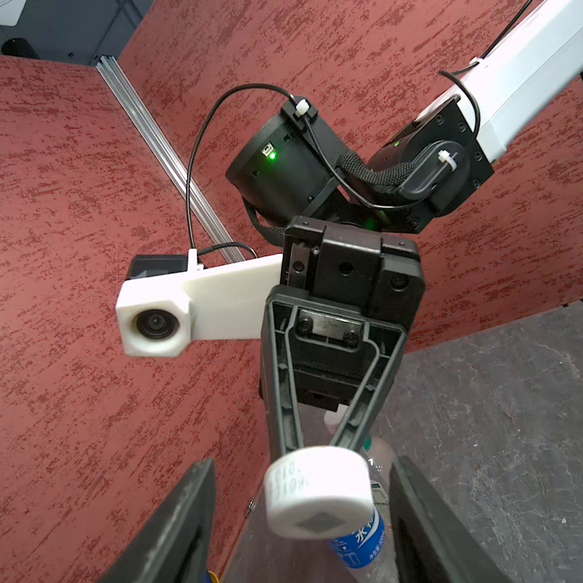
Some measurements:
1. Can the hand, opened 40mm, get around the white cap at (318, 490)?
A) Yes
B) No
A)
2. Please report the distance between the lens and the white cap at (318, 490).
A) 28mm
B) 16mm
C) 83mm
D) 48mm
C)
